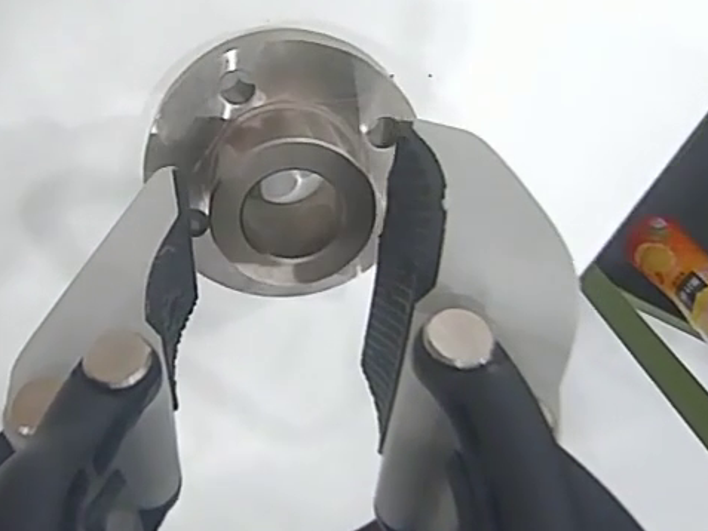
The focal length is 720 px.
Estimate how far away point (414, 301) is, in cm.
9.1
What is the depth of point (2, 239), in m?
0.150
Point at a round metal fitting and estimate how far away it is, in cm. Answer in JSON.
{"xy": [287, 227], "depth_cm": 11.8}
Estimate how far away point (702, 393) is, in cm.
53.9
